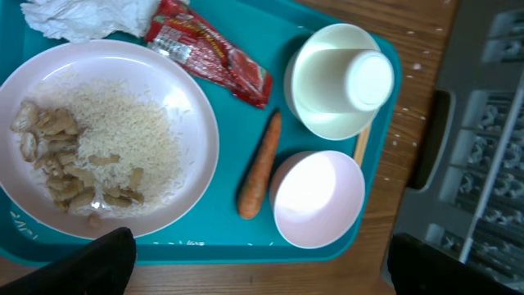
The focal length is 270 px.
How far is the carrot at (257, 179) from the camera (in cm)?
30.5
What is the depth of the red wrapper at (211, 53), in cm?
25.6
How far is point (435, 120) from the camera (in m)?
0.394
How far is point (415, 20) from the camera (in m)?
0.358
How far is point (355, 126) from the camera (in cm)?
30.5
